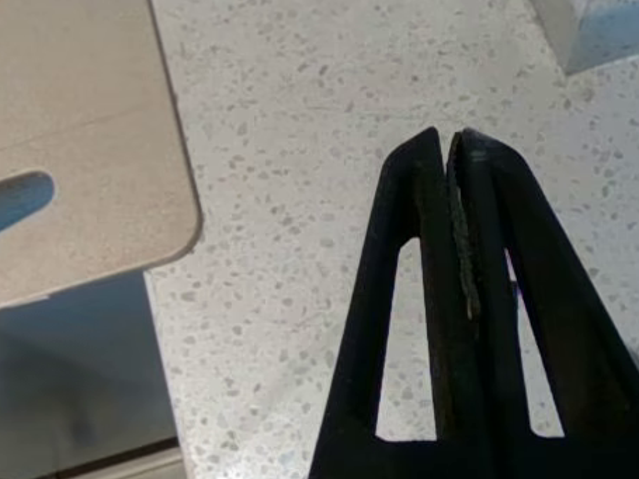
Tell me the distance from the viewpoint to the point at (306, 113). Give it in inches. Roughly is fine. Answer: 13 inches.
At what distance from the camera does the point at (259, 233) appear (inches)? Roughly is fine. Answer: 13 inches.
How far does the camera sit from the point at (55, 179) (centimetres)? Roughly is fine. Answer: 34 centimetres.
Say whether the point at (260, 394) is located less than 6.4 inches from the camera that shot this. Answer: No.
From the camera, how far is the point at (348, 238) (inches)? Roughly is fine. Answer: 12 inches.
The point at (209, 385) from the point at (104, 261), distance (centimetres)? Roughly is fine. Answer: 6 centimetres.
